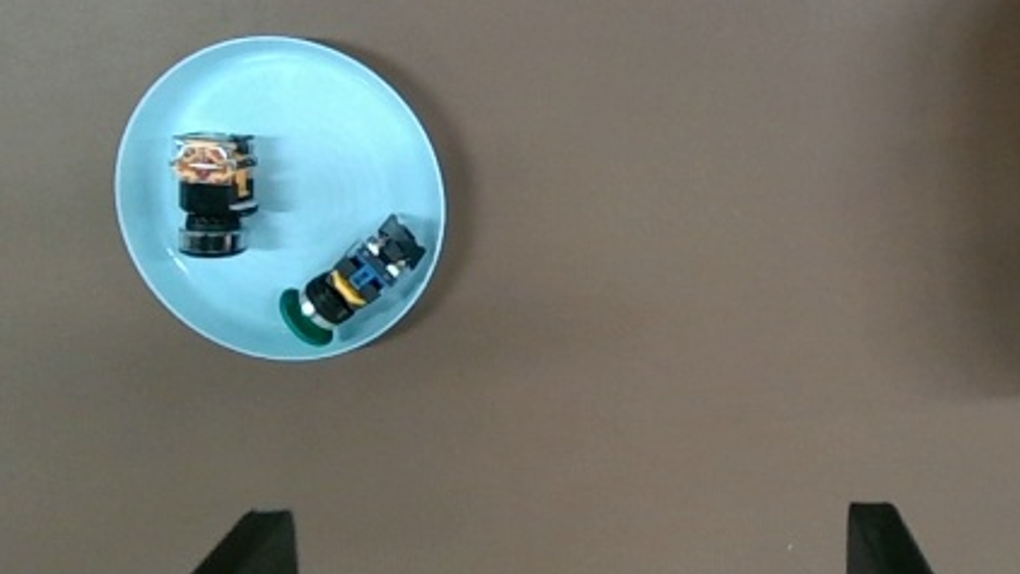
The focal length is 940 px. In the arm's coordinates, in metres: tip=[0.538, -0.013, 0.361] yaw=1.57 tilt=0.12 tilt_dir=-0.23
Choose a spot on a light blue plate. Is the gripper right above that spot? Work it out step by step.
Light blue plate: pixel (343, 150)
Going straight down, the gripper lands at: (636, 152)
Gap right in the image ≈ -0.165 m
Gap up in the image ≈ 0.004 m
Image right, in the arm's axes = (cos(yaw), sin(yaw)) = (cos(1.57), sin(1.57)) = (0.001, 1.000)
Image up, in the arm's axes = (-sin(yaw), cos(yaw)) = (-1.000, 0.001)
Move = gap right · image right + gap up · image up = -0.165 · (0.001, 1.000) + 0.004 · (-1.000, 0.001) = (-0.004, -0.165) m
Target = tip + move = (0.538, -0.013) + (-0.004, -0.165) = (0.534, -0.178) m
Distance to move = √((-0.004)² + (-0.165)²) = 0.165 m
Lined up (within 0.02 m)? 0.165 ≥ 0.02, so no
